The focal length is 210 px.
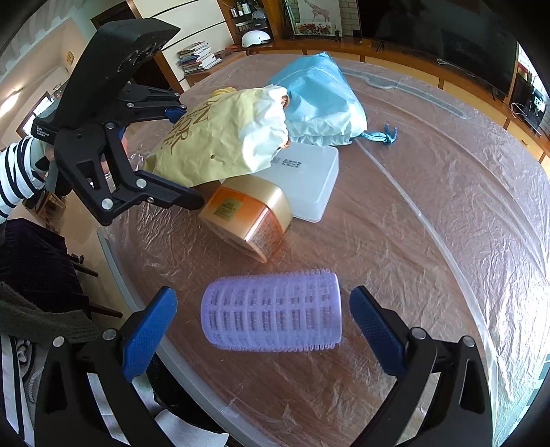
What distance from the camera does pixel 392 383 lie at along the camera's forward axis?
84 millimetres

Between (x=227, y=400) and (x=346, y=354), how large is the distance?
0.08 m

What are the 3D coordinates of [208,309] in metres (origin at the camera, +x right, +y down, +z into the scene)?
(-0.029, 0.039, 0.099)

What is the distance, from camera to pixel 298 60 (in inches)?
6.83

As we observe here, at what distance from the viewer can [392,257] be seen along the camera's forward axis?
4.66 inches

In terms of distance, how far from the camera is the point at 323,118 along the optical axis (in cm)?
14.1

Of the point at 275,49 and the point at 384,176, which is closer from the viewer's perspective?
the point at 384,176

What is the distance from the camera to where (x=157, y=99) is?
6.24 inches

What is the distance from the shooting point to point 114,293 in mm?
1151

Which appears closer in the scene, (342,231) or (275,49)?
(342,231)

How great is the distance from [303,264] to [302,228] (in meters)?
0.03

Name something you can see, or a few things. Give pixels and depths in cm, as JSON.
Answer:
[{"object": "round brown table", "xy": [429, 241], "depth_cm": 11.4}]

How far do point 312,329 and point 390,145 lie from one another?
0.554 ft

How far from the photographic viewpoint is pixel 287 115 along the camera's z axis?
0.15m

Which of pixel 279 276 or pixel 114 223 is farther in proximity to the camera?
pixel 114 223

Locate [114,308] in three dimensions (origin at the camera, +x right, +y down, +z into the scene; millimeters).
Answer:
(-1021, 520, 1098)

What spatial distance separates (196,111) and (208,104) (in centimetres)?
1.4

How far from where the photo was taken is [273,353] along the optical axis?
0.11 m
